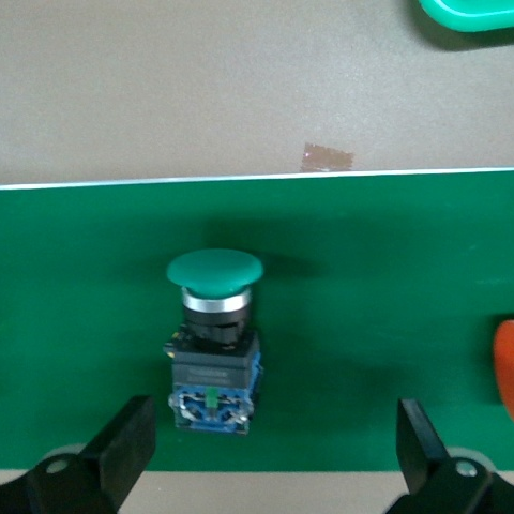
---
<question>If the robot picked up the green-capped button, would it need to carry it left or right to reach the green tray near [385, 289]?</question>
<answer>Right.</answer>
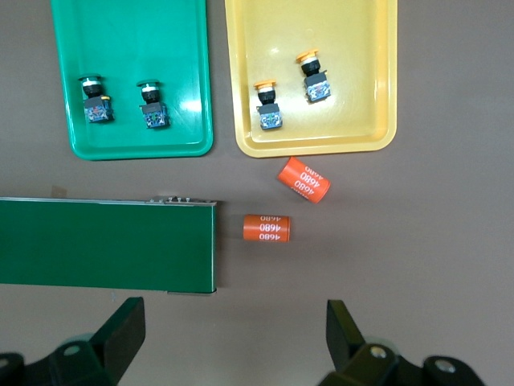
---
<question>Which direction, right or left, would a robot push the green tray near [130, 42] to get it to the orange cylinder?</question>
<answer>Right.</answer>
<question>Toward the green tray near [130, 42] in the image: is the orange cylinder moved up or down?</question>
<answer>Up.</answer>
